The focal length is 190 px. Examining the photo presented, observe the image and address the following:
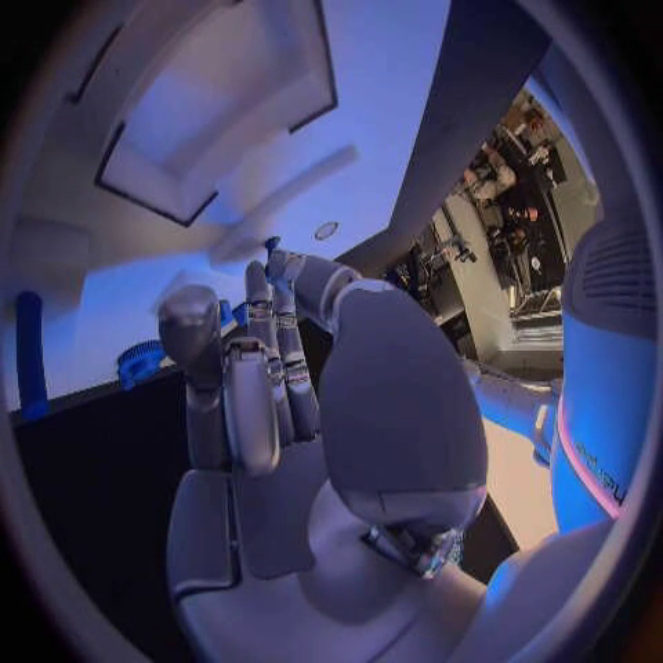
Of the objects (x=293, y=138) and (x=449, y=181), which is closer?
(x=293, y=138)

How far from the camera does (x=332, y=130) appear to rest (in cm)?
7.3

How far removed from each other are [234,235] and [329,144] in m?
0.07

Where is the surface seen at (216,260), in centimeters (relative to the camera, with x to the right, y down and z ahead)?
(-7.8, -3.9, 11.4)

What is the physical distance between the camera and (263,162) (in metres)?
0.07

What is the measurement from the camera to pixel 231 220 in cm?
9.2

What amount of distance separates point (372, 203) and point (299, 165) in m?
0.10

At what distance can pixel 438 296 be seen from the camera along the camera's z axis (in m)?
1.31

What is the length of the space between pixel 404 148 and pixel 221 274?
0.16 m

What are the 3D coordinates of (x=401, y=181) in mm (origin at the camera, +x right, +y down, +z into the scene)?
(70, -111, 146)

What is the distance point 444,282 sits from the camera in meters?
1.31

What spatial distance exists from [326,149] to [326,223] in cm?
6.6

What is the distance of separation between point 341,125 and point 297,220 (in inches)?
2.40

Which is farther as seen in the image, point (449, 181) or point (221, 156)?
point (449, 181)

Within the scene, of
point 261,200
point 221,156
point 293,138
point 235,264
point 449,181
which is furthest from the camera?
point 449,181

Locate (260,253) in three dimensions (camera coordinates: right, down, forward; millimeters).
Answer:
(-52, -48, 135)

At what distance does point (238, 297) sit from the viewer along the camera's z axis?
7.12 inches

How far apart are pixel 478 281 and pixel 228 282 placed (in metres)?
3.02

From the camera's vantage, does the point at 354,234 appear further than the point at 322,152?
Yes

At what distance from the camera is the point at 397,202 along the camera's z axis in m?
0.18

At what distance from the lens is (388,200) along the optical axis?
0.17m

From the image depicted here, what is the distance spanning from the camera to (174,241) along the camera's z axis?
0.253 feet

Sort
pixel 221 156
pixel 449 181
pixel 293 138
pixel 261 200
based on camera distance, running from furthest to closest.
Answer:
pixel 449 181
pixel 261 200
pixel 293 138
pixel 221 156
